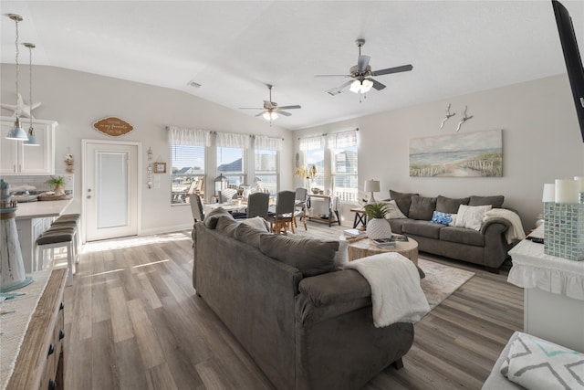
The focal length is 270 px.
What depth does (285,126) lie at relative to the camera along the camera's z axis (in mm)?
7977

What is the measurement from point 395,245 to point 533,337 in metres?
1.85

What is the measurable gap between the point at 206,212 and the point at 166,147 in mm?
2013

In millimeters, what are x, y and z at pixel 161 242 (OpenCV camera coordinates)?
(-2503, 907, 5160)

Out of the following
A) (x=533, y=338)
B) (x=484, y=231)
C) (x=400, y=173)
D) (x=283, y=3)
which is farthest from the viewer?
(x=400, y=173)

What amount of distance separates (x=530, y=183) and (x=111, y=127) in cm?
737

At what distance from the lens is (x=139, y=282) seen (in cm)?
329

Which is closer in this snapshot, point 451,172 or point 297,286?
point 297,286

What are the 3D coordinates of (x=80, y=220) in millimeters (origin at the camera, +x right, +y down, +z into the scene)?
(-4044, 489, 5168)

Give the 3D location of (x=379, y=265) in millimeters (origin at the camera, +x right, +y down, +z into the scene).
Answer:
(521, 420, 1612)

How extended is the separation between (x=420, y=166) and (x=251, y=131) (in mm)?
4327

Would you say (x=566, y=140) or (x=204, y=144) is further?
(x=204, y=144)

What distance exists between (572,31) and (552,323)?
125cm

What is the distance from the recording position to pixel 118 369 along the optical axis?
185 cm

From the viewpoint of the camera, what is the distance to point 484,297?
2881 mm

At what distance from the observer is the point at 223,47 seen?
13.4 feet

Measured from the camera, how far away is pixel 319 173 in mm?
7621

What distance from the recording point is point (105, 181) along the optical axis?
5426 millimetres

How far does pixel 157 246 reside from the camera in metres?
4.91

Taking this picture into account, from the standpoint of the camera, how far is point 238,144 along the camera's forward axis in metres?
6.99

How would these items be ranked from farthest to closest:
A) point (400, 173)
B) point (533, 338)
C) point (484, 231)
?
point (400, 173) > point (484, 231) > point (533, 338)

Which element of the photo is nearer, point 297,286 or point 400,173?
point 297,286

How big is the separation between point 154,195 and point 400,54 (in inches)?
213
